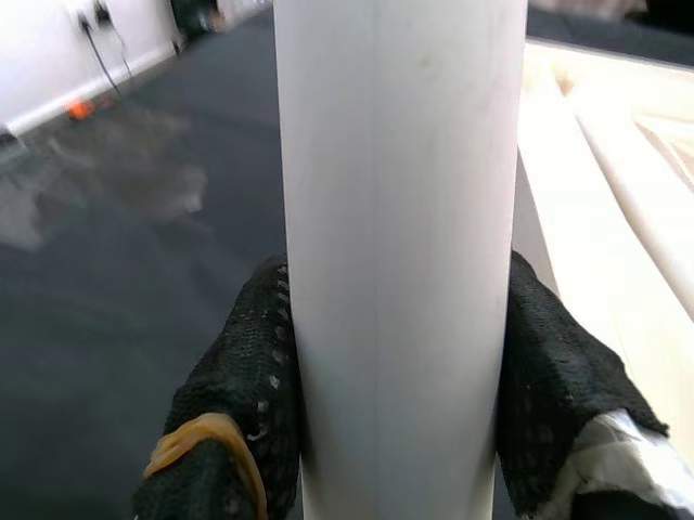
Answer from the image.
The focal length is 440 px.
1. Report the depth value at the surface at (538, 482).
around 0.060 m
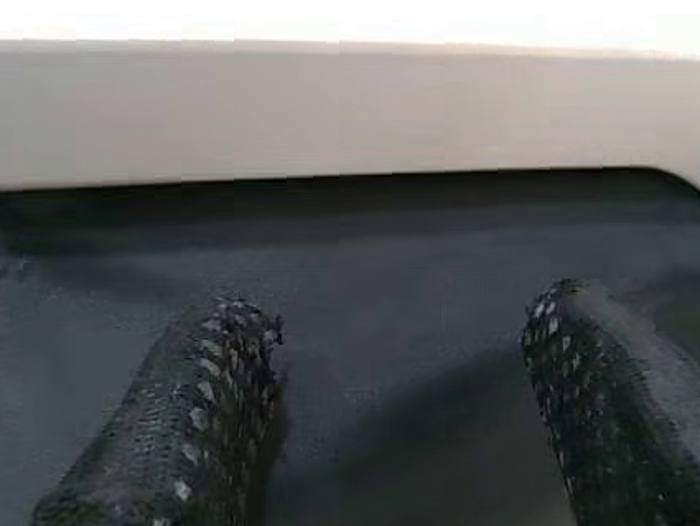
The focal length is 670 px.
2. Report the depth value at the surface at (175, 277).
around 0.128 m
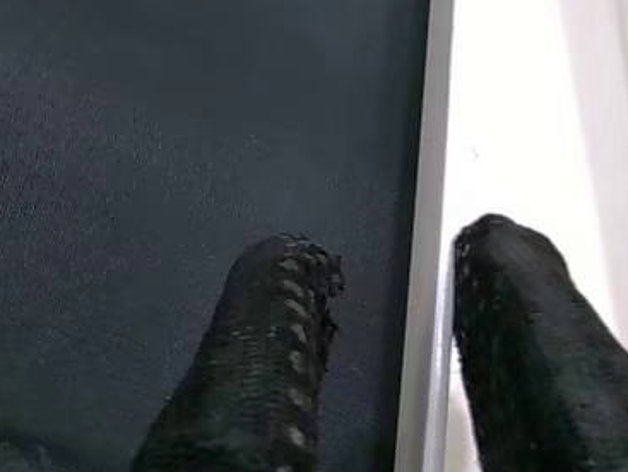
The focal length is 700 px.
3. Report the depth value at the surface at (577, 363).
around 0.063 m
